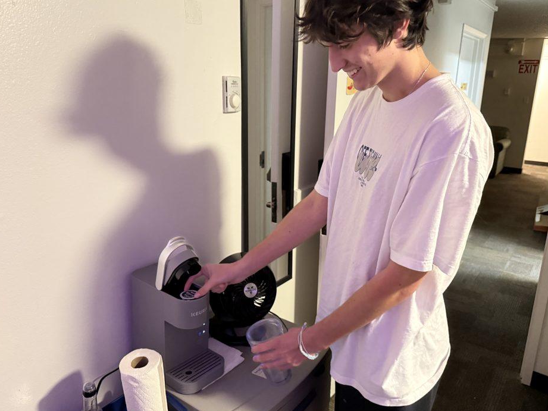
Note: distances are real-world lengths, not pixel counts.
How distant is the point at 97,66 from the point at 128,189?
12.4 inches

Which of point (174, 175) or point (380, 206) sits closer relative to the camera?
point (380, 206)

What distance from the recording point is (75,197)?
1021mm

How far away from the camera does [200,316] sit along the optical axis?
1.09m

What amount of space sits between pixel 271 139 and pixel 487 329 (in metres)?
2.05

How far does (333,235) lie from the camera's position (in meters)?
1.04

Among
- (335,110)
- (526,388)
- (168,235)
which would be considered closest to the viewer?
(168,235)

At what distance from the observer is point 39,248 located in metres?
0.98

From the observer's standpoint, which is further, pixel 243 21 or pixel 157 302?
pixel 243 21

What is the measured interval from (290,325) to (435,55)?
2363mm

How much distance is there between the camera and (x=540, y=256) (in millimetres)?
3850

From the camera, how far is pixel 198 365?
3.82 feet

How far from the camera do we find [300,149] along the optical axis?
178 cm

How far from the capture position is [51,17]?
900 mm

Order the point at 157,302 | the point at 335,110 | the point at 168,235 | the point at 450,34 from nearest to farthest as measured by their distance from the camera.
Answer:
the point at 157,302 → the point at 168,235 → the point at 335,110 → the point at 450,34

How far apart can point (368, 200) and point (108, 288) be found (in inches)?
28.6

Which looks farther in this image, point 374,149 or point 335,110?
point 335,110

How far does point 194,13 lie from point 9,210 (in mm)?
698

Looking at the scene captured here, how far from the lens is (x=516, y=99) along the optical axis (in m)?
7.31

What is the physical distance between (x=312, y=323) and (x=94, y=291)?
128cm

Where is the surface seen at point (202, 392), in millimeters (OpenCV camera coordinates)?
(-183, 481, 1101)

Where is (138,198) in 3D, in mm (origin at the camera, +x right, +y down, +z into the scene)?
(-372, -18, 1169)

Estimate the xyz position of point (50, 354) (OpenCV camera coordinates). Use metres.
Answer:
(-0.55, 0.36, 1.05)
